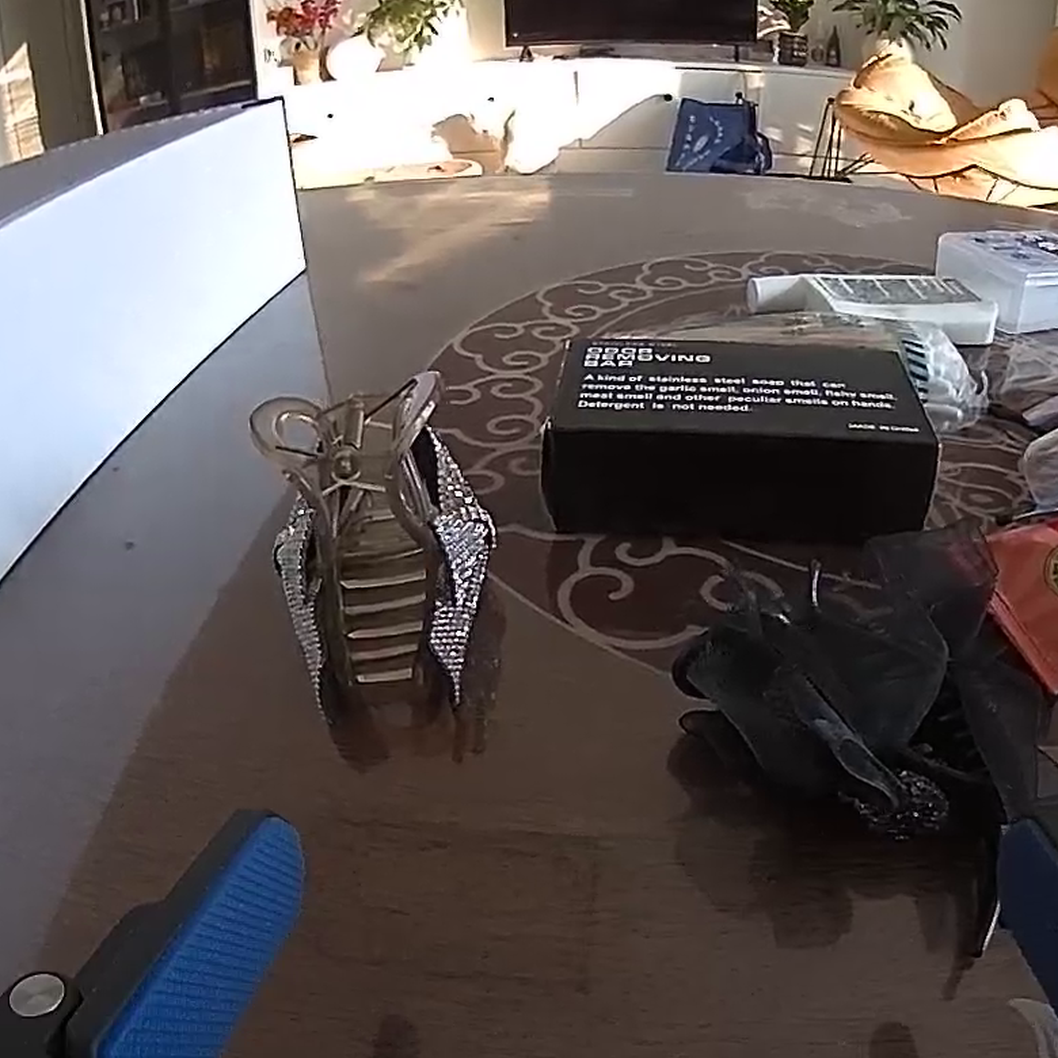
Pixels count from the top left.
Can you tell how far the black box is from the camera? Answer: 217 mm
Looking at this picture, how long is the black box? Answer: 106 mm
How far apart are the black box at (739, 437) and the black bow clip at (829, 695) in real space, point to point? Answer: 86 mm
